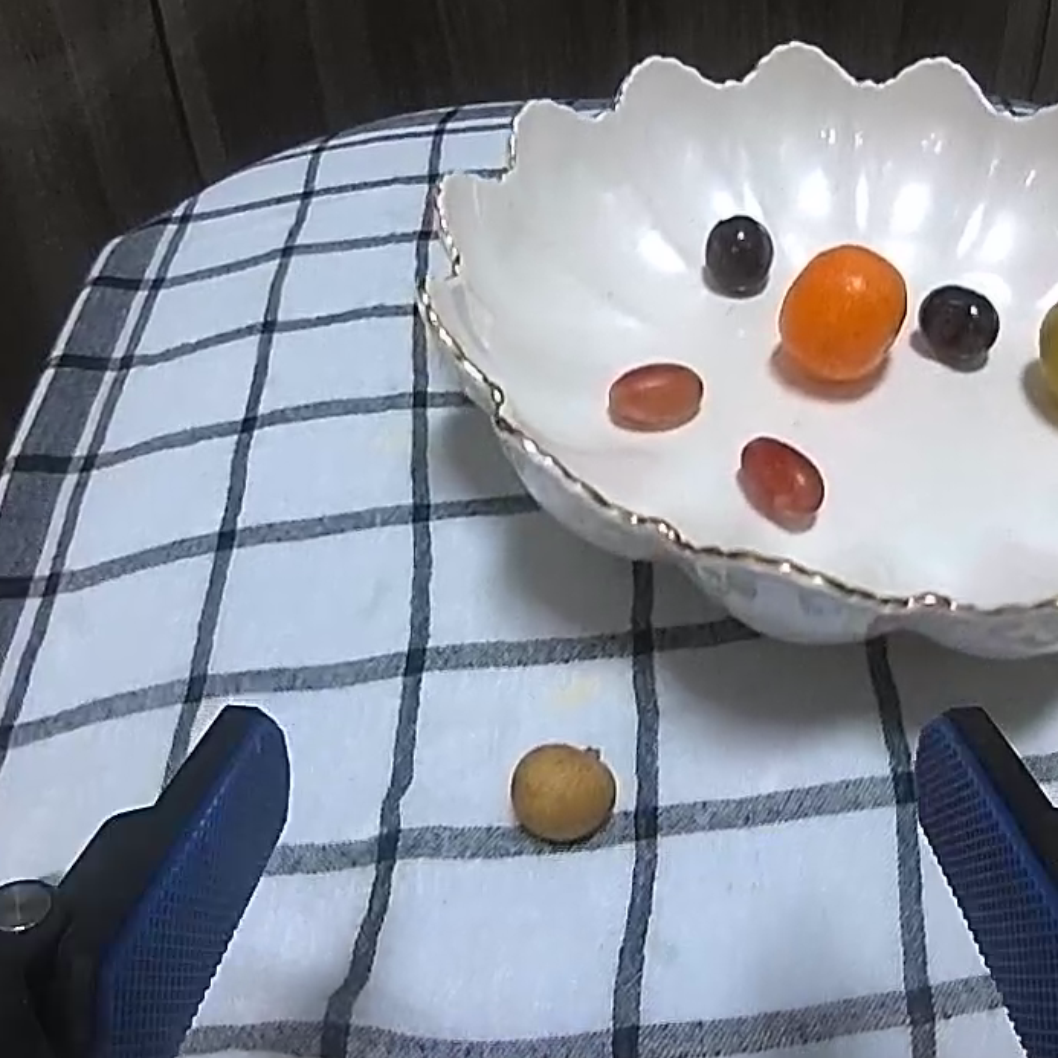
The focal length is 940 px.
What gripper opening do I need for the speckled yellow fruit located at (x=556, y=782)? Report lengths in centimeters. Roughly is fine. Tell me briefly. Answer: Somewhere near 2cm.
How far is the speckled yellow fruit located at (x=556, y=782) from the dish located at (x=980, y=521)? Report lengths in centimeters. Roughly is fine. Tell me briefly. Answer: roughly 15cm
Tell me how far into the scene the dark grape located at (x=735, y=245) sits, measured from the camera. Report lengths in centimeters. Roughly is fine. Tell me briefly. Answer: 33cm from the camera.
